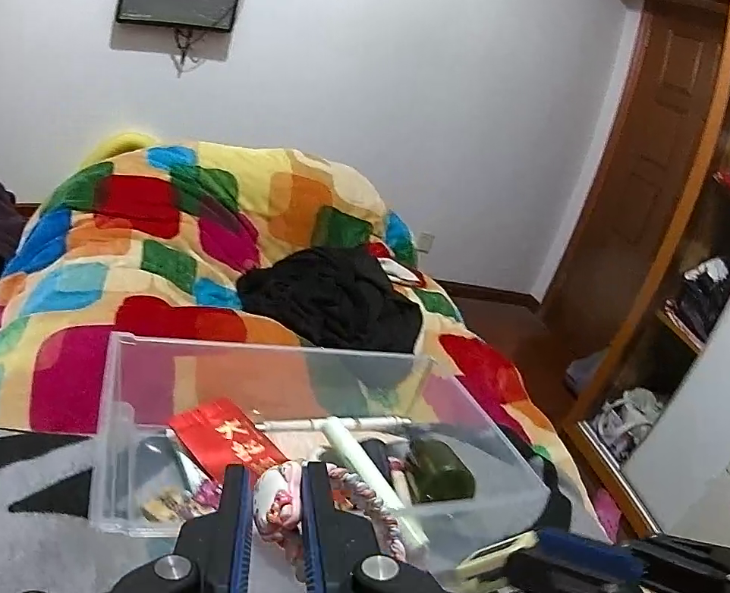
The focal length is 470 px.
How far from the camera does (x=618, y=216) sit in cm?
209.2

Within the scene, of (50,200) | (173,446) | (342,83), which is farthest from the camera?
(342,83)

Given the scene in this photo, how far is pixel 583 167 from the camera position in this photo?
2320 millimetres

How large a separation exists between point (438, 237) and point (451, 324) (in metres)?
1.416

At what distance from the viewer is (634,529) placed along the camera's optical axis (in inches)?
46.61

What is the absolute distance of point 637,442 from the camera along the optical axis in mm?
1351

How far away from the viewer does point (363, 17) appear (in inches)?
61.44

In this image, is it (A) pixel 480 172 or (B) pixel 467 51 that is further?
(A) pixel 480 172

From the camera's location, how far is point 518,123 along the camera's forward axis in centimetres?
204.3

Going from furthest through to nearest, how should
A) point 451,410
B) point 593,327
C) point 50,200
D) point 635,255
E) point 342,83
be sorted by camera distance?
point 593,327 > point 635,255 > point 342,83 > point 50,200 > point 451,410

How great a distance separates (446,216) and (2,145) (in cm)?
191.2

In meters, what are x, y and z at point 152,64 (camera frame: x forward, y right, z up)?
(1.367, -0.691, 0.845)

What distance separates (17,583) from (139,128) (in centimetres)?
164.1

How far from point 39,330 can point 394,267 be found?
675mm

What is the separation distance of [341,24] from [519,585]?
5.911ft

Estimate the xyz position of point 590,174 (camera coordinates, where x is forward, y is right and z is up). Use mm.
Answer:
(2266, 1237, 681)

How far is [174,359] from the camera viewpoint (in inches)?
11.56

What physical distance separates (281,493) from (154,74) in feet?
5.512

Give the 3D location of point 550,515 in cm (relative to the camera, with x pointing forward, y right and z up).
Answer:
(34.7, 16.8, -17.8)

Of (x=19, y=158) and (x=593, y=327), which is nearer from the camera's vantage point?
(x=19, y=158)

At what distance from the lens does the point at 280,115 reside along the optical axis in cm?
165.8

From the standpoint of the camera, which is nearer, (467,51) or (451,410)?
(451,410)

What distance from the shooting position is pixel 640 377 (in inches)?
60.83
